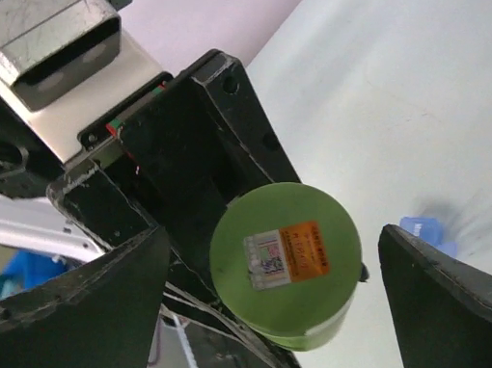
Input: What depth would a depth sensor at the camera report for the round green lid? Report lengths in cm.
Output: 13.3 centimeters
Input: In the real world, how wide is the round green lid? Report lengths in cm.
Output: 4.8 centimeters
